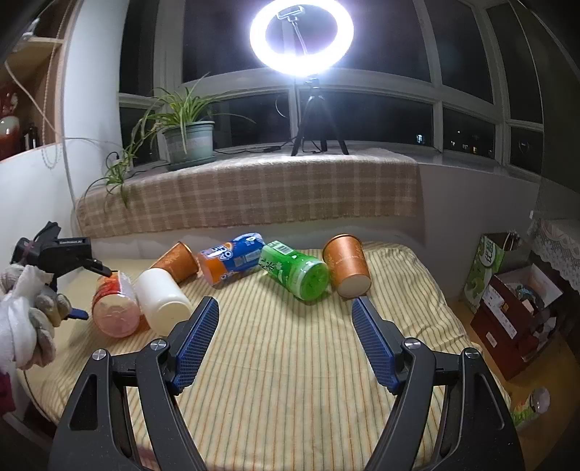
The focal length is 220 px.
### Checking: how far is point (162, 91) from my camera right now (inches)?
34.8

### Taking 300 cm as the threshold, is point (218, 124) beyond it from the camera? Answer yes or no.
No.

